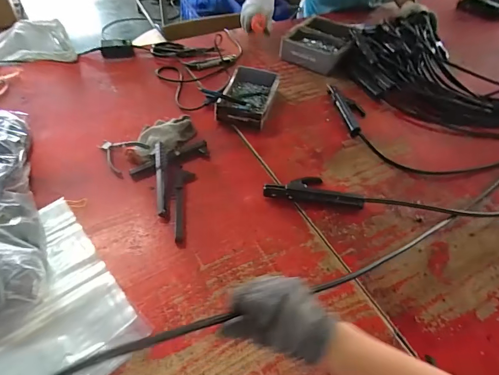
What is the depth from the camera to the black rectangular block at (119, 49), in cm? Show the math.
Edge pixels: (100, 49), (133, 48)
True span parallel to the image plane ≈ 10.3 cm
Span in pixels = √((133 - 100)² + (49 - 48)²) = 33 px
Focal length ≈ 340 px
Depth = focal length · true span / span in pixels = 340 · 10.3 / 33 = 106.1 cm
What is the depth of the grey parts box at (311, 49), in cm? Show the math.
Edge pixels: (285, 33), (347, 54)
True span parallel to the image plane ≈ 21.1 cm
Span in pixels = √((347 - 285)² + (54 - 33)²) = 65 px
Depth = focal length · true span / span in pixels = 340 · 21.1 / 65 = 110.4 cm
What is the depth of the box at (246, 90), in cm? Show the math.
Edge pixels: (248, 66), (232, 123)
True span parallel to the image plane ≈ 15.3 cm
Span in pixels = √((248 - 232)² + (123 - 66)²) = 59 px
Depth = focal length · true span / span in pixels = 340 · 15.3 / 59 = 88.2 cm
